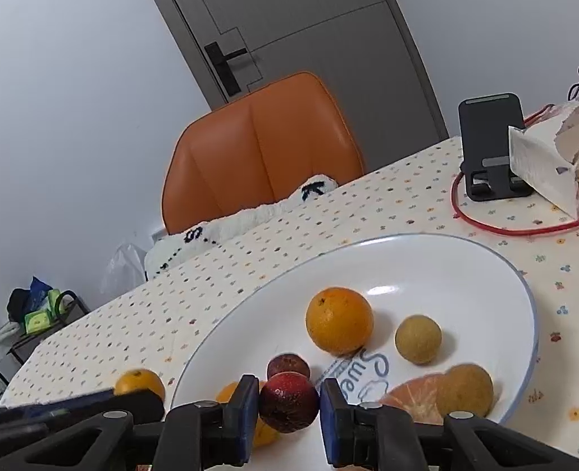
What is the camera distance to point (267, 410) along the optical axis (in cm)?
12.4

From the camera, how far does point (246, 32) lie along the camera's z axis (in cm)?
157.0

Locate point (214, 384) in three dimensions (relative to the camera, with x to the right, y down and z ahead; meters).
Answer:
(-0.048, 0.094, 0.252)

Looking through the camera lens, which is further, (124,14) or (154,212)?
(154,212)

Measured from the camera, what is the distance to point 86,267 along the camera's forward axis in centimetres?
185.9

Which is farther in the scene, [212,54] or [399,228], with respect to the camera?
[212,54]

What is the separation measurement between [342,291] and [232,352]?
8.7cm

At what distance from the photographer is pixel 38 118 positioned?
5.241 feet

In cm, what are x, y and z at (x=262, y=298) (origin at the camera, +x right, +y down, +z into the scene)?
(-2.0, 4.6, 30.2)

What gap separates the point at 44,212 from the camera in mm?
1745

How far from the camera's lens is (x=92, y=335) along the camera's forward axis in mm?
501

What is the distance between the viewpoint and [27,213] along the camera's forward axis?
1.735 meters

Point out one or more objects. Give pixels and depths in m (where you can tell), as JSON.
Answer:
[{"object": "dark red fruit", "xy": [288, 364]}, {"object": "white blue-rimmed plate", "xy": [459, 263], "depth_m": 0.240}, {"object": "small orange", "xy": [138, 384], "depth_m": 0.170}]

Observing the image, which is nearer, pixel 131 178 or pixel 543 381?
pixel 543 381

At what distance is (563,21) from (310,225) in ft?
2.650

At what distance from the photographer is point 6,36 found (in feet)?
4.712

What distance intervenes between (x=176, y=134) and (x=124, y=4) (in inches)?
25.01

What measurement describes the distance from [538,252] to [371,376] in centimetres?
15.2
